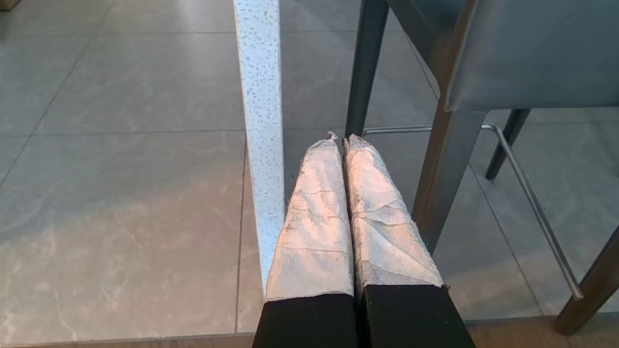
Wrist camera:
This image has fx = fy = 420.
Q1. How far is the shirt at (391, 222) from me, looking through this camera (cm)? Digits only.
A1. not found

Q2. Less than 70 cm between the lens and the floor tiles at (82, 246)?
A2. nope

